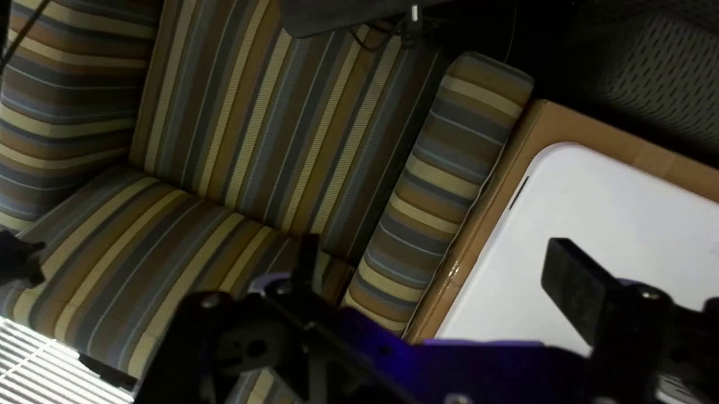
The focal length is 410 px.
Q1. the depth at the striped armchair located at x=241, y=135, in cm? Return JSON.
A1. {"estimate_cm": 91.6}

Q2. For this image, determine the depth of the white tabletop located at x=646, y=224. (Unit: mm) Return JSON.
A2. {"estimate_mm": 580}

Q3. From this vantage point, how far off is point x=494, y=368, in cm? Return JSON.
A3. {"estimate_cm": 8.8}

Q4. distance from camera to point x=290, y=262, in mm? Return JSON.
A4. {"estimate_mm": 872}

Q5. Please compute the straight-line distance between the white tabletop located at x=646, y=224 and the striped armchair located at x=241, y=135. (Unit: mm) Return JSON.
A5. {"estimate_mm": 768}

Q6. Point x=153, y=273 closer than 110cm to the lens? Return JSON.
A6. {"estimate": true}

